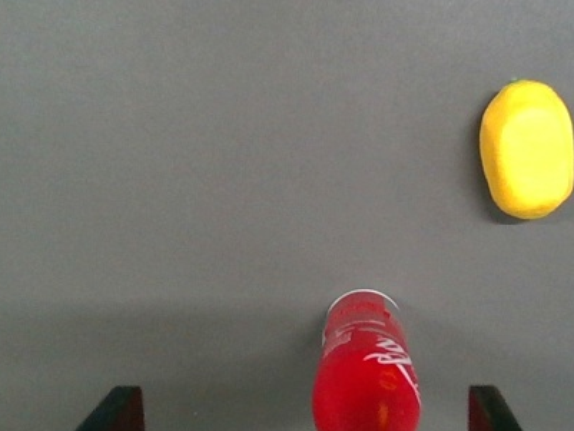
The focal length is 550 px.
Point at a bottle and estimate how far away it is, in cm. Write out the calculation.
Pixel: (364, 395)
Edges: (316, 425), (420, 409)
Size in pixels = √((420 - 316)² + (425 - 409)²) = 105 px
Actual size ≈ 4.5 cm
Distance = focal length · actual size / size in pixels = 550 · 4.5 / 105 = 23.6 cm
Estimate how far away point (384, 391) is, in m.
0.236
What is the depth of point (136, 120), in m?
0.355
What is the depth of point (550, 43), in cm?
34.4
